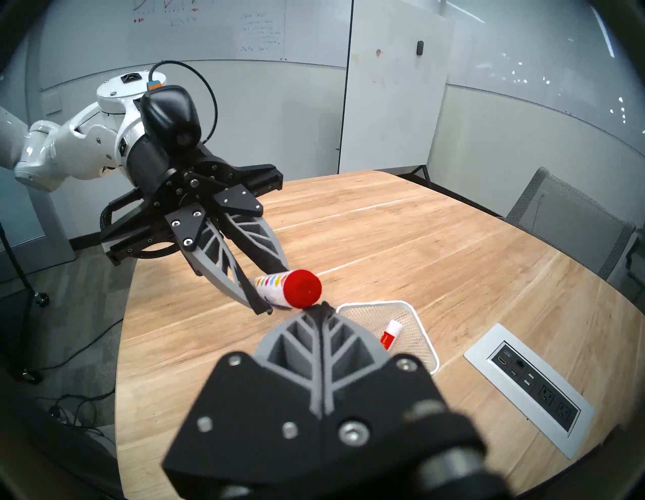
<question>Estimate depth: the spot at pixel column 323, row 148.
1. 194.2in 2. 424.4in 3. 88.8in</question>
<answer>3.</answer>
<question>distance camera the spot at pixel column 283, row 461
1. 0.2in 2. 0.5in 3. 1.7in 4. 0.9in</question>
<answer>3.</answer>
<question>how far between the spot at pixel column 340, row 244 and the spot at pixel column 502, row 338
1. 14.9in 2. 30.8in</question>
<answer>1.</answer>
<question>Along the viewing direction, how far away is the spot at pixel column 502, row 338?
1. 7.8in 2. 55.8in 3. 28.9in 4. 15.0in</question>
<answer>4.</answer>
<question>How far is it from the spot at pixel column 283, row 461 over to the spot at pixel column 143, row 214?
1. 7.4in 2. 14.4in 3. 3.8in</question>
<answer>1.</answer>
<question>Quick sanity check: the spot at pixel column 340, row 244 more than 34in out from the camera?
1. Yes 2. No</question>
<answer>2.</answer>
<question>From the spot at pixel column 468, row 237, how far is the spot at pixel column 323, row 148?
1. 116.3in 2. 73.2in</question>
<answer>2.</answer>
